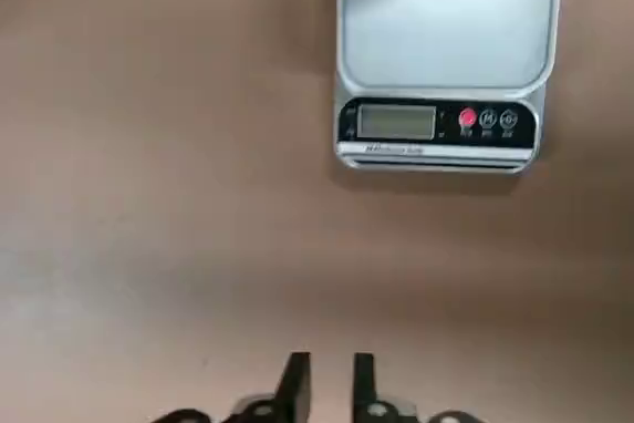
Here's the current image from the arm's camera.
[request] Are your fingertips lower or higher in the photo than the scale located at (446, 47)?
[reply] Lower
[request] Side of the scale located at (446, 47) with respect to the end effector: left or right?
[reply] Right
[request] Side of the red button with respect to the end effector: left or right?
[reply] Right
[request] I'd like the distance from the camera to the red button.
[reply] 30.6 centimeters
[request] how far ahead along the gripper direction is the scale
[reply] 15.1 centimeters
